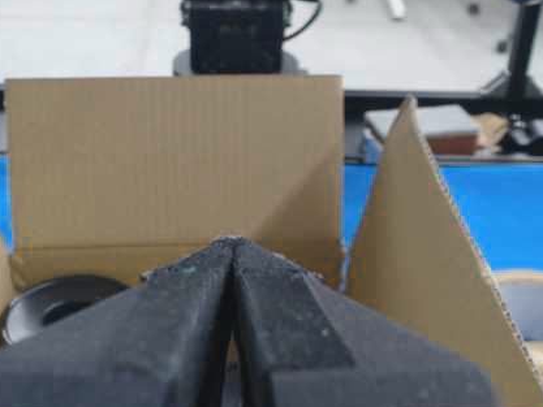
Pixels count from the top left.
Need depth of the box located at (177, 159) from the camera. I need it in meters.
It's roughly 0.454 meters from the lens.

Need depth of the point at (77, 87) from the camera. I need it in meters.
It's roughly 0.438 meters from the lens.

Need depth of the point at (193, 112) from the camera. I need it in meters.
It's roughly 0.446 meters from the lens.

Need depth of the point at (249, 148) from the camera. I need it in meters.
It's roughly 0.454 meters from the lens.

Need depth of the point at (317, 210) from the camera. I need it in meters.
It's roughly 0.467 meters from the lens.

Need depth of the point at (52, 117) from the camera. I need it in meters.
It's roughly 0.442 meters from the lens.

